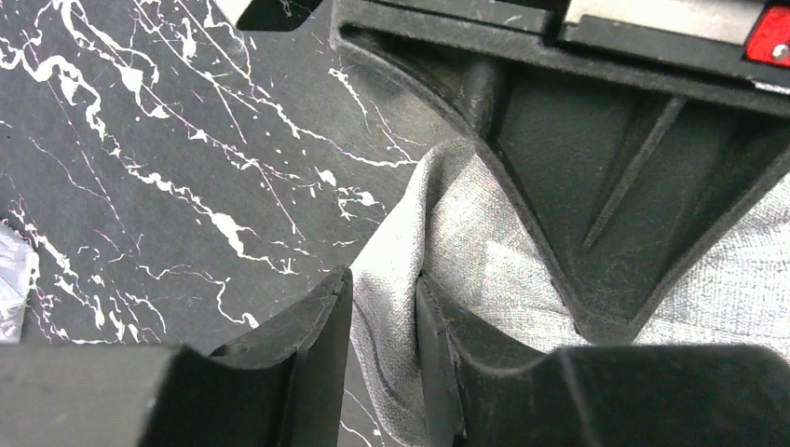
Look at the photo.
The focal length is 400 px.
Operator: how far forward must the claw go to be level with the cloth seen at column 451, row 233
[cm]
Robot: 1.5
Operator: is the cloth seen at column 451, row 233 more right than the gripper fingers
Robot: Yep
